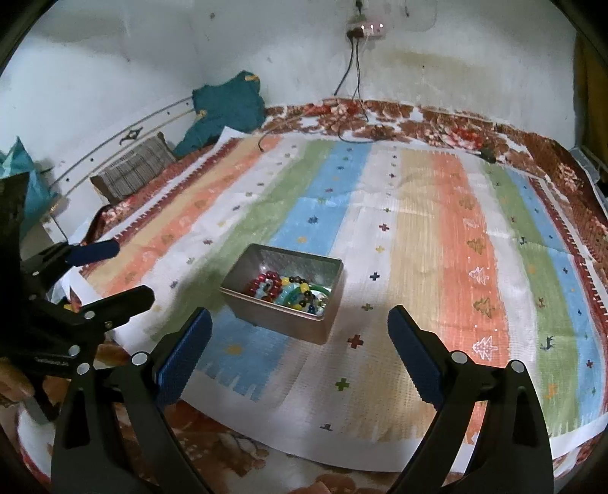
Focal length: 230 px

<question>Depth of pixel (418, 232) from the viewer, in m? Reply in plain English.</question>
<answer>The depth is 0.398 m.</answer>
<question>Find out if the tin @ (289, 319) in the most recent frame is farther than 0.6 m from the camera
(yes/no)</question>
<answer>no</answer>
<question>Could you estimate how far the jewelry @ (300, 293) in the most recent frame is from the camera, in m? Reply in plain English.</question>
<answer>I'd estimate 0.330 m.</answer>
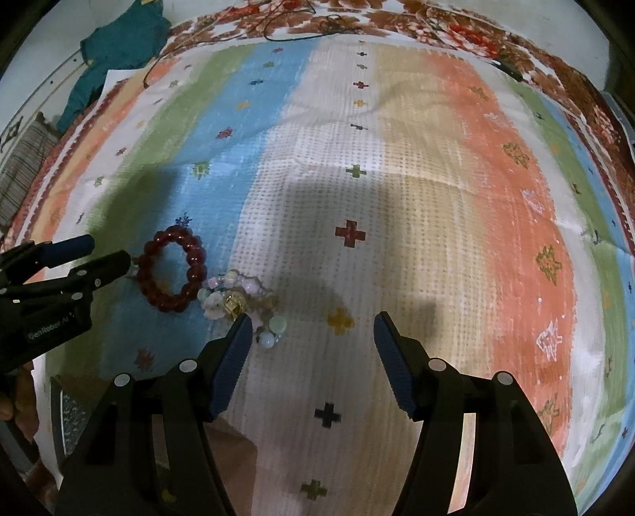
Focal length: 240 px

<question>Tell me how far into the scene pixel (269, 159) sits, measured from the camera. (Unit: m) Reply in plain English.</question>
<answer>Looks like 0.198 m.</answer>
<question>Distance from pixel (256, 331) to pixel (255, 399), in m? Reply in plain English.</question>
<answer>About 0.045 m.</answer>
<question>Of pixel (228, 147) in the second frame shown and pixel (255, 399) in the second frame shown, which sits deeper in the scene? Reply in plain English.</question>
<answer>I'd go with pixel (228, 147) in the second frame shown.</answer>
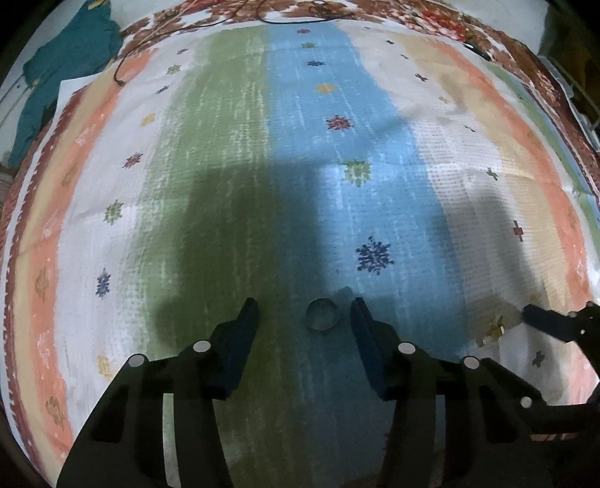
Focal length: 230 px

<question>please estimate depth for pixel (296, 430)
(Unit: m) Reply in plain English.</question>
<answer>0.098 m.</answer>
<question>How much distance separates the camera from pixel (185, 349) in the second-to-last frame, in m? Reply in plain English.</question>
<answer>0.147 m.</answer>
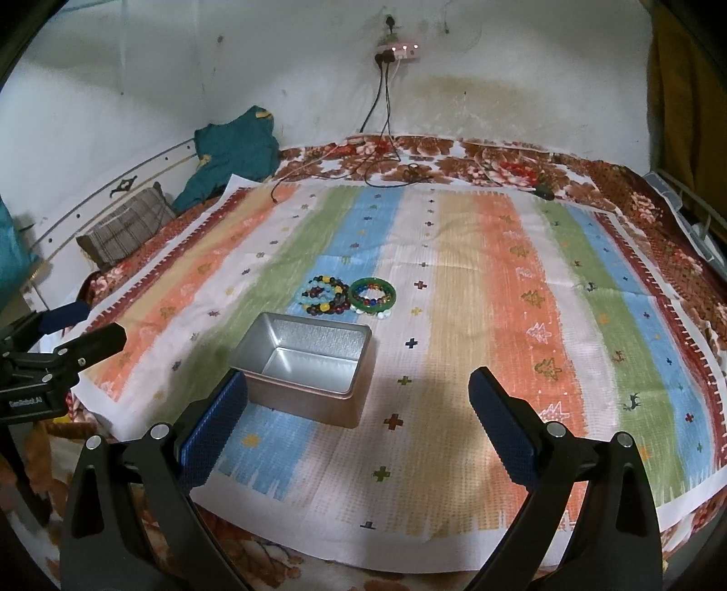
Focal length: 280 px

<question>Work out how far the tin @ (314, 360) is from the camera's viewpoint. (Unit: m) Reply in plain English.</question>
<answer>It's about 0.348 m away.</answer>
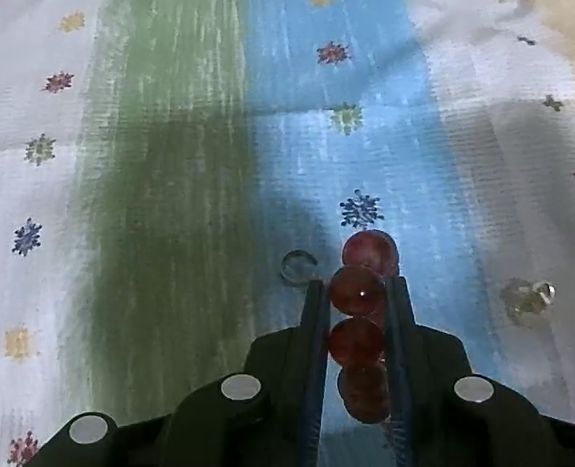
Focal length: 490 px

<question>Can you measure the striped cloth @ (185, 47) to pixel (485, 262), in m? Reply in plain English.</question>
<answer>roughly 0.234 m</answer>
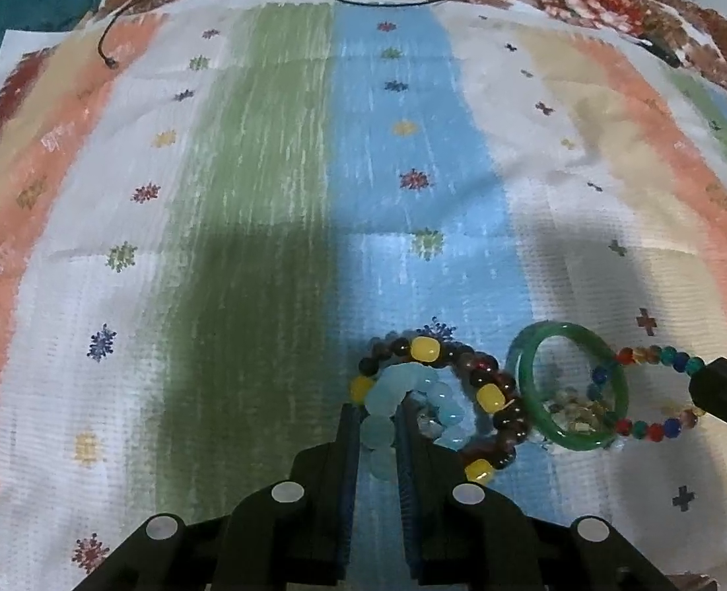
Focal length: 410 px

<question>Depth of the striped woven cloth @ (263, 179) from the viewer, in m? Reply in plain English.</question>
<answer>It's roughly 0.261 m from the lens.</answer>
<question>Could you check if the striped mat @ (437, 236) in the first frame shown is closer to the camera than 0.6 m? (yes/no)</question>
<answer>yes</answer>
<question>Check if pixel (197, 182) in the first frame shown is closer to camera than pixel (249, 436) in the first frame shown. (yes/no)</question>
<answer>no</answer>
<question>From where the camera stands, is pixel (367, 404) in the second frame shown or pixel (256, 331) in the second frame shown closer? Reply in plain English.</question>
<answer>Going with pixel (367, 404) in the second frame shown.</answer>
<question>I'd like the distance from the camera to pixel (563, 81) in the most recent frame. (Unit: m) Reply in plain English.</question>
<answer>Its depth is about 0.359 m.</answer>
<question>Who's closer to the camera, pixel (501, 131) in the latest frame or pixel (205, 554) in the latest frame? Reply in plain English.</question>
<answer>I'd say pixel (205, 554) in the latest frame.</answer>
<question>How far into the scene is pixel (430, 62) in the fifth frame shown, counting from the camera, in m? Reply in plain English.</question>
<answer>Estimated at 0.299 m.</answer>
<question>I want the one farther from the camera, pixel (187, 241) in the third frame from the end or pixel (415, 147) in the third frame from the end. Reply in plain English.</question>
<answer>Pixel (415, 147) in the third frame from the end.</answer>
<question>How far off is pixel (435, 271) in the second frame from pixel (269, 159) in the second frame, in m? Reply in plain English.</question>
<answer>~0.161 m</answer>
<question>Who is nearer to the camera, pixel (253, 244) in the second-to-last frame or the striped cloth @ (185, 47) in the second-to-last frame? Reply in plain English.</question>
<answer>Pixel (253, 244) in the second-to-last frame is in front.</answer>
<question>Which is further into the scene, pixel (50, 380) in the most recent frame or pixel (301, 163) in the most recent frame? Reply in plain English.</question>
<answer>The farther one is pixel (301, 163) in the most recent frame.</answer>
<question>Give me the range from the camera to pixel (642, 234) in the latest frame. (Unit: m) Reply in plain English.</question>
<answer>Approximately 0.253 m.</answer>
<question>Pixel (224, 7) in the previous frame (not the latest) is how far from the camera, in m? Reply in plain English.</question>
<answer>It's about 0.328 m away.</answer>
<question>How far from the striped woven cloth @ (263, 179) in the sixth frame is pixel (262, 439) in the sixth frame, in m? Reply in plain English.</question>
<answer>0.168 m</answer>
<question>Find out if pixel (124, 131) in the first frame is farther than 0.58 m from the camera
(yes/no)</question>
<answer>yes</answer>
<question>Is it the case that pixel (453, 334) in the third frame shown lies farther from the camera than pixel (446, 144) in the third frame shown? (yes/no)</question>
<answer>no</answer>
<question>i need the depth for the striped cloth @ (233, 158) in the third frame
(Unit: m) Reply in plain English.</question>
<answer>It's 0.155 m away.</answer>
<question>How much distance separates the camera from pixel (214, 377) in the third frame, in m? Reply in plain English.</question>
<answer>It's about 0.065 m away.</answer>
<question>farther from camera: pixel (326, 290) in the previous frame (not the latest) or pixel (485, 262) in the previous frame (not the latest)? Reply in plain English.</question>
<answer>Pixel (485, 262) in the previous frame (not the latest).</answer>
